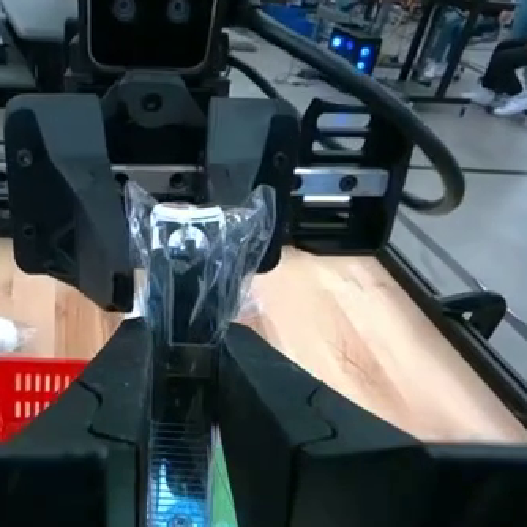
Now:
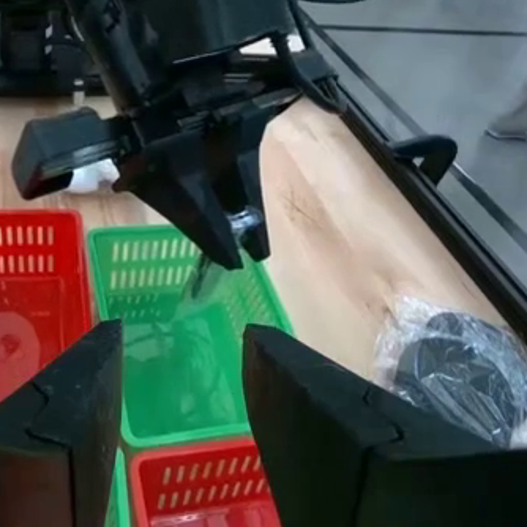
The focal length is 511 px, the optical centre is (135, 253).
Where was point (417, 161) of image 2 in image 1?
[466, 316]
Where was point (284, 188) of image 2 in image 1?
[336, 339]
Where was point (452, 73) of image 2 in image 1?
[483, 208]
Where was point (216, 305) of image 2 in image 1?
hidden
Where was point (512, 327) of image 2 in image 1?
out of view
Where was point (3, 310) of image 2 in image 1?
hidden
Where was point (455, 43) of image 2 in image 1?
[482, 180]
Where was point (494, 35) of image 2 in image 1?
[521, 173]
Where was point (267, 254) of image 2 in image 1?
hidden
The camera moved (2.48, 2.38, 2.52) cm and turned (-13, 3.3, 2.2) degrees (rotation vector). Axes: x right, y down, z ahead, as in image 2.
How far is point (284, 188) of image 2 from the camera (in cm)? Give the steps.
Same point in image 1: (336, 339)
Lens distortion: small
Without the rotation = (336, 339) rotated by (13, -3.3, -2.2) degrees = (302, 215)
Shift in y = 215 - 188 = 27 px
Pixels from centre = 215 - 253 = -38 px
Depth = (focal length * move down - pixels from centre * move ahead) / shift = (511 * 2.38 - (-38) * 2.52) / 27 = (1216.18 - (-95.76)) / 27 = 1311.94 / 27 = 48.6 cm
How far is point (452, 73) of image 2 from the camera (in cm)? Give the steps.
Same point in image 1: (483, 208)
Lens distortion: small
Without the rotation = (483, 208) rotated by (13, -3.3, -2.2) degrees = (453, 77)
Shift in y = 77 - 73 = 4 px, too small to triangulate
Depth by eye ~ 292.4 cm
